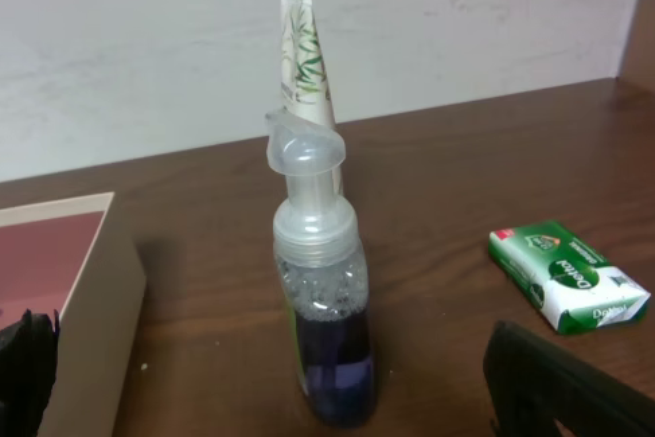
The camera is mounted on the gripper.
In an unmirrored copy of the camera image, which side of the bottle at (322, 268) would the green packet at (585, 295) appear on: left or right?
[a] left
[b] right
[b] right
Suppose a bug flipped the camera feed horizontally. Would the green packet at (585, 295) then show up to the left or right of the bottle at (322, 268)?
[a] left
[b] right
[a] left
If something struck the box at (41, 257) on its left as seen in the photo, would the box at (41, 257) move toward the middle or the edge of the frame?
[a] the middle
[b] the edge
[a] the middle
